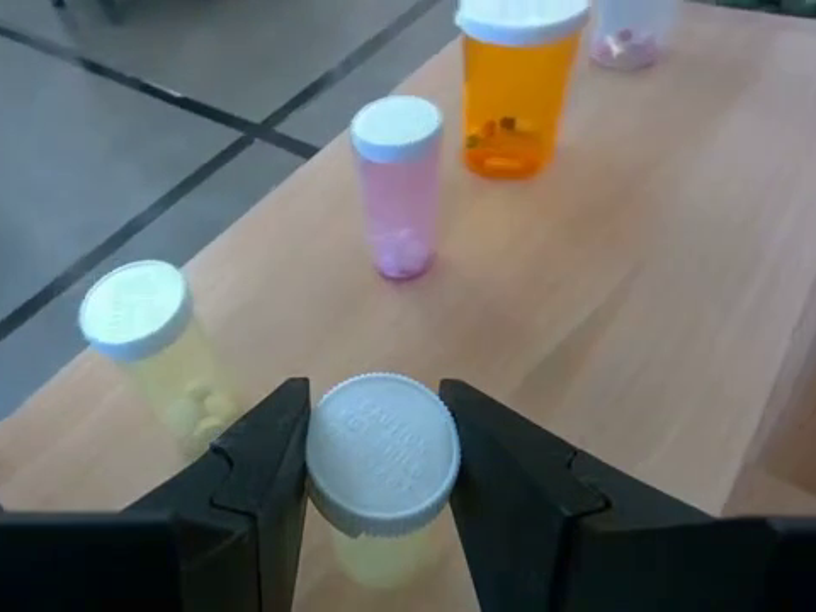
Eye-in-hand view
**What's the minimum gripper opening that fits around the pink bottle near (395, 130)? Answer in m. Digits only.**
0.025

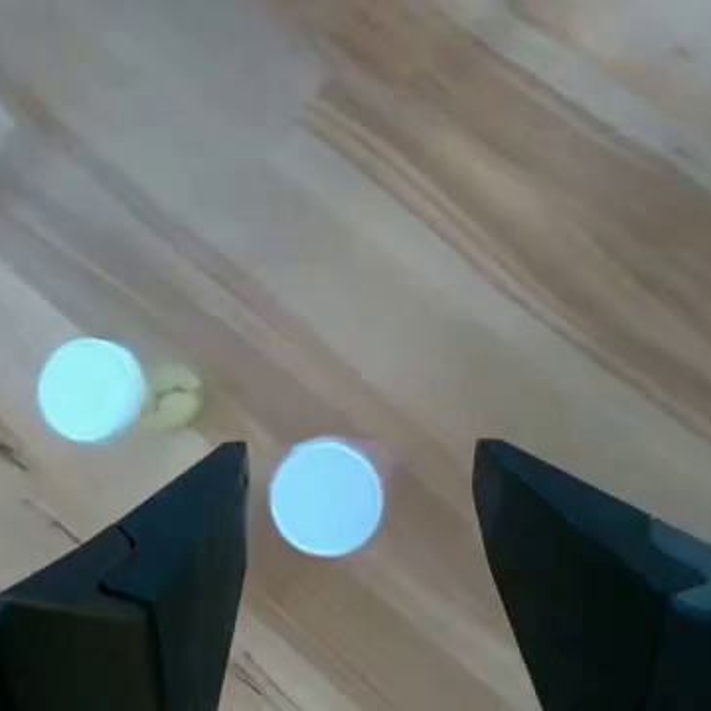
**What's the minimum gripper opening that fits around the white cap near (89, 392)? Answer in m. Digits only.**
0.027

